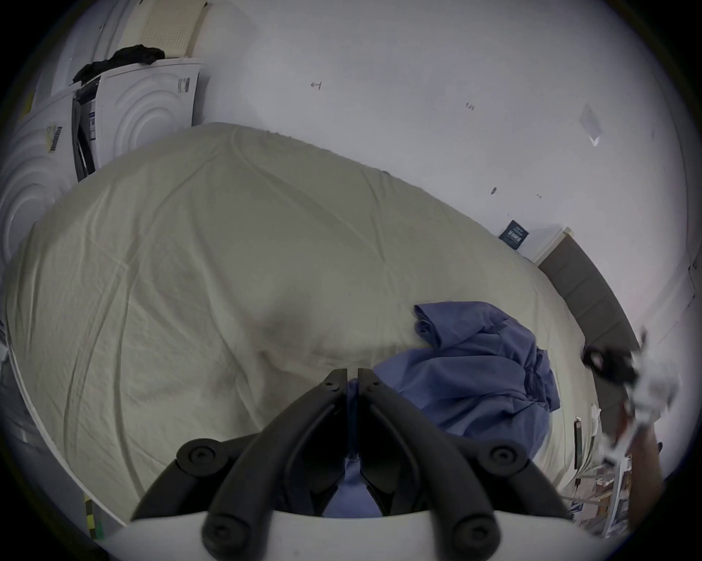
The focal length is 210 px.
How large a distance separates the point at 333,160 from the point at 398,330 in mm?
662

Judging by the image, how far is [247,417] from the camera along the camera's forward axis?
151mm

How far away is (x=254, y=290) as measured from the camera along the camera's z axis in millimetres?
236

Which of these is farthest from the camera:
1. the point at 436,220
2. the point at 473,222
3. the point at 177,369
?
the point at 473,222

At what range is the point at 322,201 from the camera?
425 millimetres

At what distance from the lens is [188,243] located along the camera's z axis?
237 mm

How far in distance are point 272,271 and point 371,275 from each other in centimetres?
15.0

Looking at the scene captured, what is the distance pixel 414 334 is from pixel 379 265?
13.0 cm

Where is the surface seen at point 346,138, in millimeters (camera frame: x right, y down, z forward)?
(-18, -645, 801)

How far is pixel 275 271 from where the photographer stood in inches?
10.48

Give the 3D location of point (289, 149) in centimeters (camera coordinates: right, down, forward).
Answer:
(-21.6, -46.4, 62.0)

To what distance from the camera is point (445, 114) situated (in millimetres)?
654

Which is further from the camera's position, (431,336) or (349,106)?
(349,106)

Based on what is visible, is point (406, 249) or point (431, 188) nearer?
point (406, 249)

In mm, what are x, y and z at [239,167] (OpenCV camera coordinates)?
(-273, -277, 413)

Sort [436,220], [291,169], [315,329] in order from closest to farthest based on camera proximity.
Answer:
[315,329], [291,169], [436,220]

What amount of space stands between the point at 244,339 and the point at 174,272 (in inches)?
5.32

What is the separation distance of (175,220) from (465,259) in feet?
2.15

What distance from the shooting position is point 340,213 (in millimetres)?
419

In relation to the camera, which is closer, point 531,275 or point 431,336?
point 431,336

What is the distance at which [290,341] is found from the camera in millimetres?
216

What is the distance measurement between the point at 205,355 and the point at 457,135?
43.35 inches

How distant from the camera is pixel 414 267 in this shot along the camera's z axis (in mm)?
390
